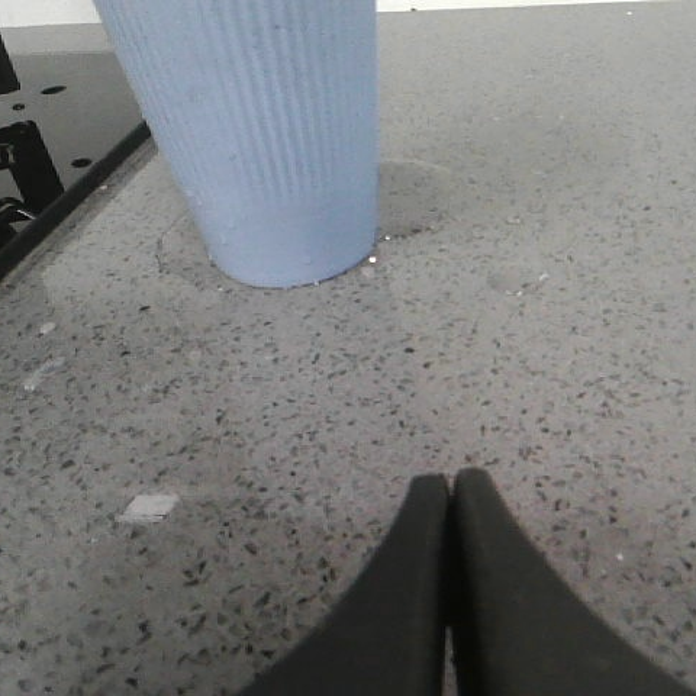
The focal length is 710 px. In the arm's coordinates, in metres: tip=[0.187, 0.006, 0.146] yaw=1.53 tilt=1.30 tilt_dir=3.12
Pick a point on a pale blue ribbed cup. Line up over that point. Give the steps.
Pale blue ribbed cup: at (254, 131)
Spot straight below the gripper: (472, 624)
Offset right in the picture ≈ -0.050 m
Offset up in the picture ≈ 0.110 m
Picture right, in the arm's axes = (cos(yaw), sin(yaw)) = (cos(1.53), sin(1.53)) = (0.041, 0.999)
Picture up, in the arm's axes = (-sin(yaw), cos(yaw)) = (-0.999, 0.041)
Move = offset right · picture right + offset up · picture up = -0.050 · (0.041, 0.999) + 0.110 · (-0.999, 0.041) = (-0.112, -0.045) m
New position = tip + move = (0.187, 0.006) + (-0.112, -0.045) = (0.075, -0.039) m
Length of the move = √((-0.112)² + (-0.045)²) = 0.121 m
Lined up before moving (within 0.02 m)? 0.121 ≥ 0.02, so no
